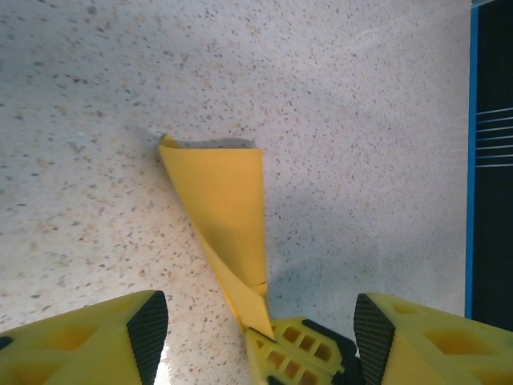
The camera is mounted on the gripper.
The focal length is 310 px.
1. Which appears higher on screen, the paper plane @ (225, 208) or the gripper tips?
In the 2D image, the paper plane @ (225, 208) appears higher than the gripper tips.
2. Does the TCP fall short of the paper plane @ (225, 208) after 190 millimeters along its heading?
No
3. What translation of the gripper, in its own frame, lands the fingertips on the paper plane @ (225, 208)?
Go 2.4 centimeters to the left, 3.4 centimeters down and 11.7 centimeters forward.
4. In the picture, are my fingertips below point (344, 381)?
No.
